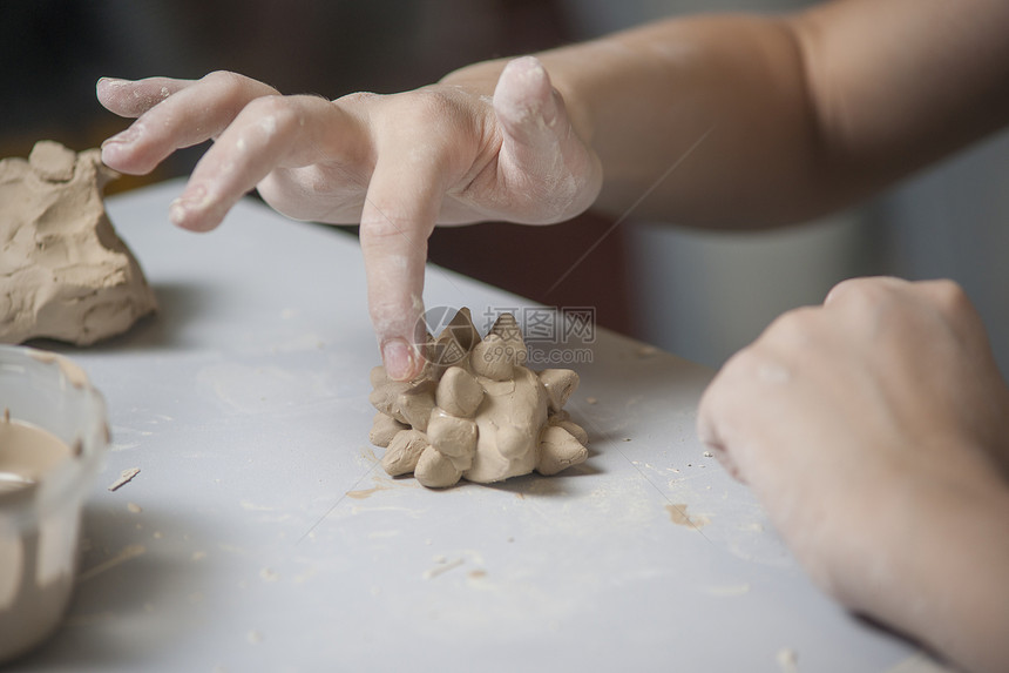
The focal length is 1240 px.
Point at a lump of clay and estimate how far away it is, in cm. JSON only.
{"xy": [475, 410], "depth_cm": 35.9}
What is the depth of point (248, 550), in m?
0.34
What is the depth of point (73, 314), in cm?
43.5
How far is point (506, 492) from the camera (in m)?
0.36
